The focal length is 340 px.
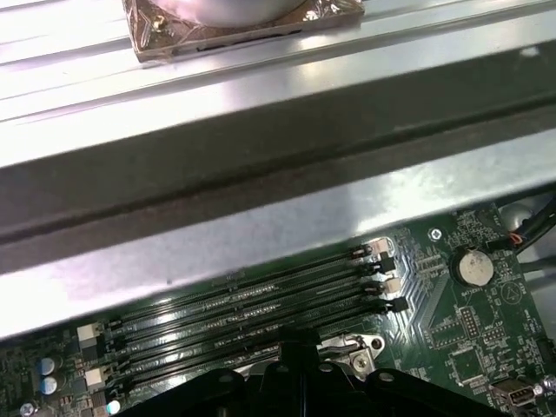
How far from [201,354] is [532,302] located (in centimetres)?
18.9

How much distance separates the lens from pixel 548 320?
0.685ft

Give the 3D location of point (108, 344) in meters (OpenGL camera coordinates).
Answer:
(-0.082, -0.064, -0.165)

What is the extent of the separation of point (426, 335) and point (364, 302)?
0.040m

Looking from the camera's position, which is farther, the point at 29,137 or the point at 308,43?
the point at 308,43

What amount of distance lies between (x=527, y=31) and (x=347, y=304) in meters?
0.242

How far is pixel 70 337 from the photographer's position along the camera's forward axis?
0.177m

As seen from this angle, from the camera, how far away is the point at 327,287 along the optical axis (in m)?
0.188

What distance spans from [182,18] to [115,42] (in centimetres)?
4.9

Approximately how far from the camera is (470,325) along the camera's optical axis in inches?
7.54

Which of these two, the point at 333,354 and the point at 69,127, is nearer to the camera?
the point at 333,354

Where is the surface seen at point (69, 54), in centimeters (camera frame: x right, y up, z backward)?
(-14.0, 10.7, -22.9)

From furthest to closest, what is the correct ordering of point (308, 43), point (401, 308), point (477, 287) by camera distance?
point (308, 43), point (477, 287), point (401, 308)

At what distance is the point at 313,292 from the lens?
187 millimetres

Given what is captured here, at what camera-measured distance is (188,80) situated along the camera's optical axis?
0.232 meters

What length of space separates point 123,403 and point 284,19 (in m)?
0.250

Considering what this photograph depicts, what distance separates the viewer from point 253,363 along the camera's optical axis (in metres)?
0.179

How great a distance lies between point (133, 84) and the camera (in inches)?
8.98

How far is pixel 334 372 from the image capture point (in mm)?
112

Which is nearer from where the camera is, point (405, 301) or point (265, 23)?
point (405, 301)

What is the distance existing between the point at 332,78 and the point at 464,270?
0.150 metres

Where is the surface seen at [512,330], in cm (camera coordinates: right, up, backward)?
(13.3, -6.7, -19.3)

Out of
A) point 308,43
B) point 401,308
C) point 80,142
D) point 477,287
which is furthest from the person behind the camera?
point 308,43
